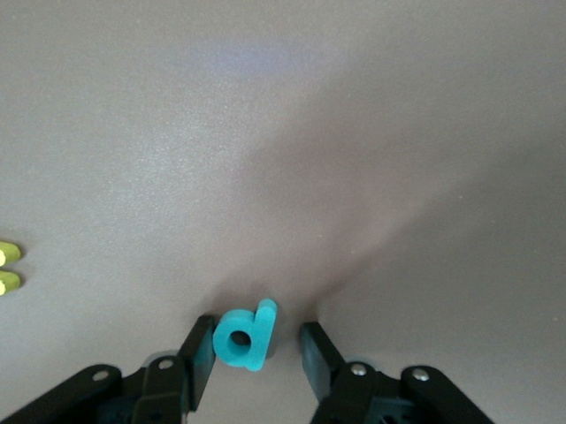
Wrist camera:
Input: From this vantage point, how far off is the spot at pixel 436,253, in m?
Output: ~0.140 m
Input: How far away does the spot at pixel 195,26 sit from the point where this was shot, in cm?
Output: ~13.2 cm
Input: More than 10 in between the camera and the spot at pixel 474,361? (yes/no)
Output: No
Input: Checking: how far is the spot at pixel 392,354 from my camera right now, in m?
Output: ~0.150 m
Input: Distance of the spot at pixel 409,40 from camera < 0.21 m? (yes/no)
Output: Yes
